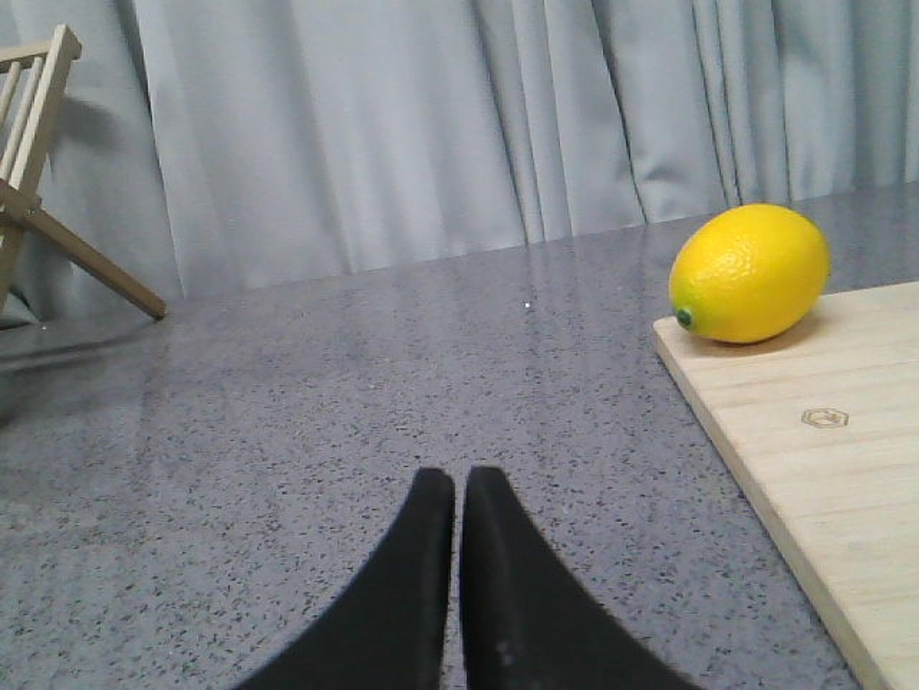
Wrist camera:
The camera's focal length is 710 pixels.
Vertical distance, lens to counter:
7 inches.
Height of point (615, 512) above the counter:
0 inches.
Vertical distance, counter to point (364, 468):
0 inches.
